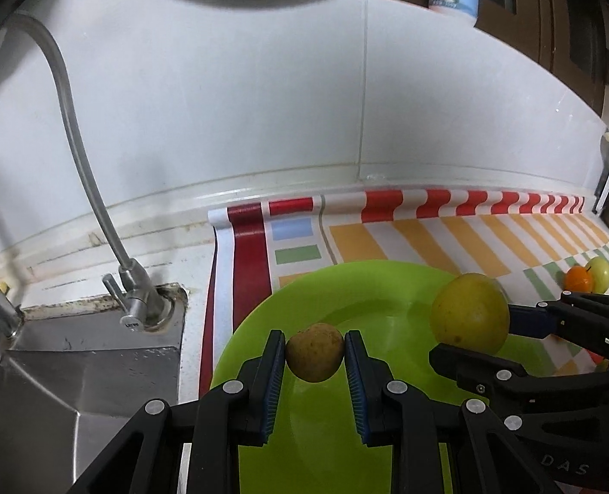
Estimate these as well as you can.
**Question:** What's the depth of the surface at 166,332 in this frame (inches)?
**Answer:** About 7.7 in.

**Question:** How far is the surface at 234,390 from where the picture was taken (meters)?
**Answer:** About 0.071 m.

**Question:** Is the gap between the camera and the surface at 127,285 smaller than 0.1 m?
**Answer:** No.

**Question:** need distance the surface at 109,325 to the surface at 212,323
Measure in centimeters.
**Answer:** About 12.2 cm.

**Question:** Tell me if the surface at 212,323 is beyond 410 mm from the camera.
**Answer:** No.

